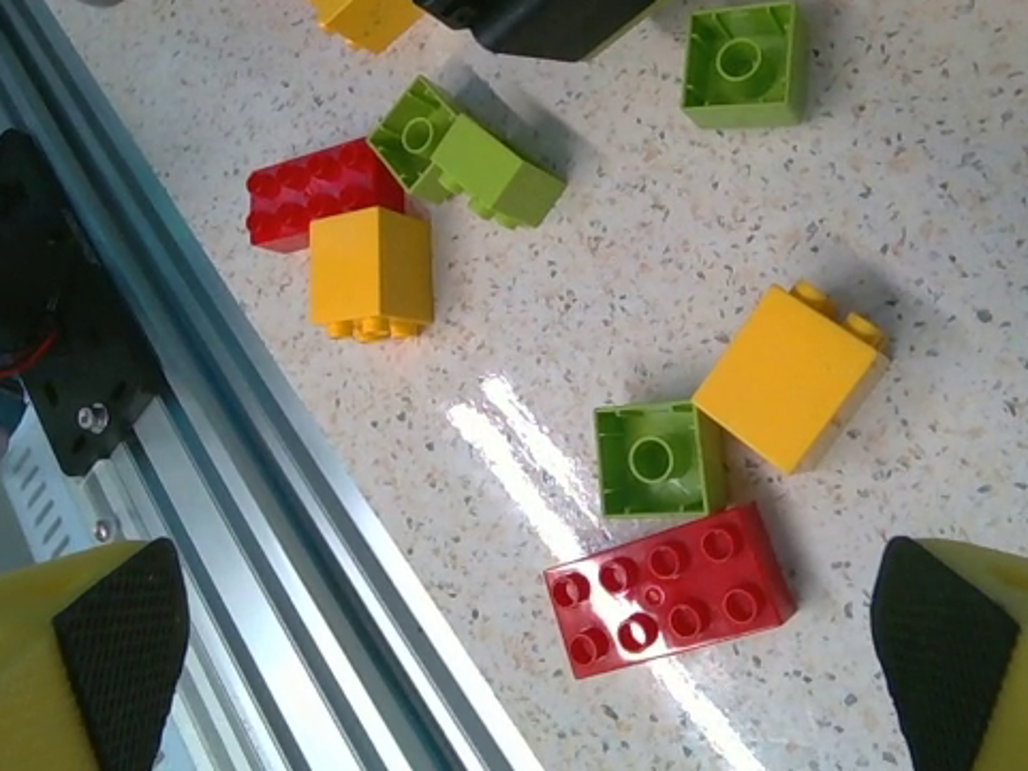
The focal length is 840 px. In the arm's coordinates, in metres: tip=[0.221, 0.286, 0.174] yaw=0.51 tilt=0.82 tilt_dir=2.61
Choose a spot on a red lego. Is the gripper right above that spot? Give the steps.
Red lego: pixel (670, 588)
Spot straight below the gripper: (807, 507)
Error right in the picture ≈ -0.035 m
Error up in the picture ≈ -0.022 m
Picture right, in the arm's axes = (cos(yaw), sin(yaw)) = (cos(0.51), sin(0.51)) = (0.873, 0.488)
Picture up, in the arm's axes = (-sin(yaw), cos(yaw)) = (-0.488, 0.873)
Move = error right · picture right + error up · picture up = -0.035 · (0.873, 0.488) + (-0.022) · (-0.488, 0.873) = (-0.020, -0.036) m
Target = tip + move = (0.221, 0.286) + (-0.020, -0.036) = (0.201, 0.250) m
Length of the move = √((-0.020)² + (-0.036)²) = 0.041 m
Lined up (within 0.02 m)? 0.041 ≥ 0.02, so no
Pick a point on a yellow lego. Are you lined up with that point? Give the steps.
Yellow lego: pixel (791, 376)
Spot straight below the gripper: (807, 507)
Error right in the picture ≈ 0.005 m
Error up in the picture ≈ 0.033 m
Picture right, in the arm's axes = (cos(yaw), sin(yaw)) = (cos(0.51), sin(0.51)) = (0.873, 0.488)
Picture up, in the arm's axes = (-sin(yaw), cos(yaw)) = (-0.488, 0.873)
Move = error right · picture right + error up · picture up = 0.005 · (0.873, 0.488) + 0.033 · (-0.488, 0.873) = (-0.012, 0.031) m
Target = tip + move = (0.221, 0.286) + (-0.012, 0.031) = (0.209, 0.317) m
Length of the move = √((-0.012)² + 0.031²) = 0.033 m
Lined up (within 0.02 m)? 0.033 ≥ 0.02, so no
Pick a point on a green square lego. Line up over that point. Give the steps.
Green square lego: pixel (659, 458)
Spot straight below the gripper: (807, 507)
Error right in the picture ≈ -0.037 m
Error up in the picture ≈ 0.013 m
Picture right, in the arm's axes = (cos(yaw), sin(yaw)) = (cos(0.51), sin(0.51)) = (0.873, 0.488)
Picture up, in the arm's axes = (-sin(yaw), cos(yaw)) = (-0.488, 0.873)
Move = error right · picture right + error up · picture up = -0.037 · (0.873, 0.488) + 0.013 · (-0.488, 0.873) = (-0.039, -0.007) m
Target = tip + move = (0.221, 0.286) + (-0.039, -0.007) = (0.182, 0.279) m
Length of the move = √((-0.039)² + (-0.007)²) = 0.040 m
Lined up before the move (within 0.02 m)? 0.040 ≥ 0.02, so no
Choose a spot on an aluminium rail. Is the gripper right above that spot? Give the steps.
Aluminium rail: pixel (257, 455)
Spot straight below the gripper: (807, 507)
Error right in the picture ≈ -0.218 m
Error up in the picture ≈ 0.015 m
Picture right, in the arm's axes = (cos(yaw), sin(yaw)) = (cos(0.51), sin(0.51)) = (0.873, 0.488)
Picture up, in the arm's axes = (-sin(yaw), cos(yaw)) = (-0.488, 0.873)
Move = error right · picture right + error up · picture up = -0.218 · (0.873, 0.488) + 0.015 · (-0.488, 0.873) = (-0.198, -0.093) m
Target = tip + move = (0.221, 0.286) + (-0.198, -0.093) = (0.023, 0.193) m
Length of the move = √((-0.198)² + (-0.093)²) = 0.219 m
Lined up (within 0.02 m)? 0.219 ≥ 0.02, so no
